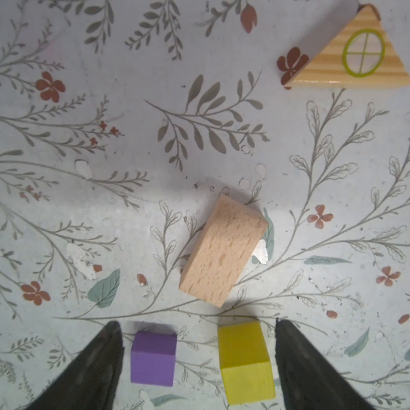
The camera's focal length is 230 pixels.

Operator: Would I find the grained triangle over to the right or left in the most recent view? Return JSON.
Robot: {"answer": "right"}
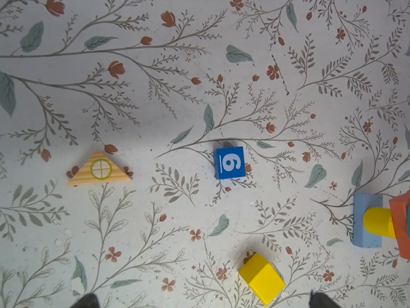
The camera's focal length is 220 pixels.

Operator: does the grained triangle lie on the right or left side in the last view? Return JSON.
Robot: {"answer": "left"}
